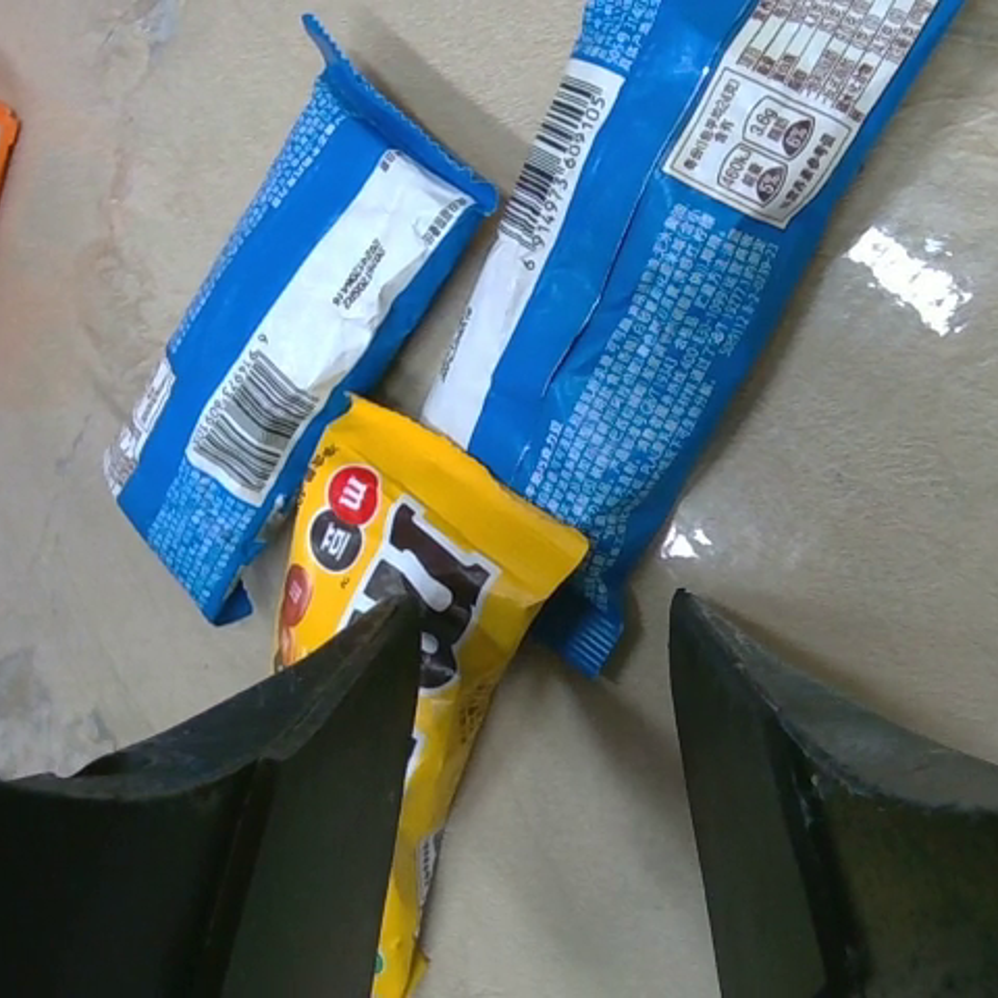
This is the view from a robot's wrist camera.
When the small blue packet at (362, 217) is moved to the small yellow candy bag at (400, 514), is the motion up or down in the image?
Down
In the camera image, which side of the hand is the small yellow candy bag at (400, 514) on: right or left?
Left
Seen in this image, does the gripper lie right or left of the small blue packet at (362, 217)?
Right
